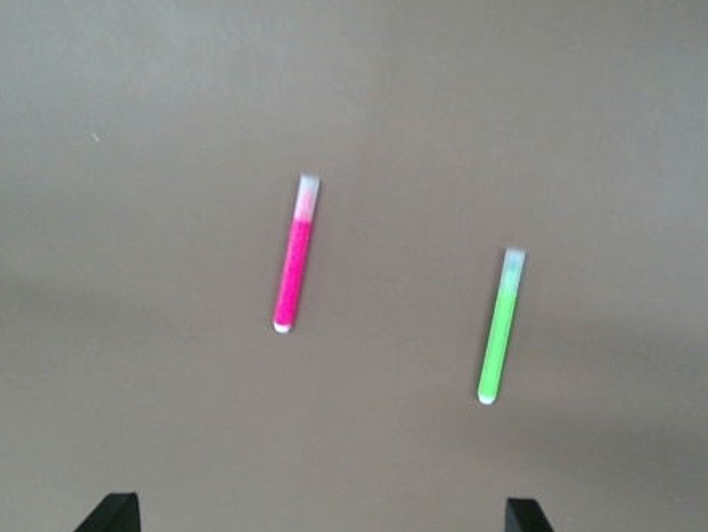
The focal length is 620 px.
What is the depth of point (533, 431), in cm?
54.0
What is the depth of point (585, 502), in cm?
54.8
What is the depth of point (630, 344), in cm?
51.9
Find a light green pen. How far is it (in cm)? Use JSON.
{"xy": [514, 256], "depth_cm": 50.9}
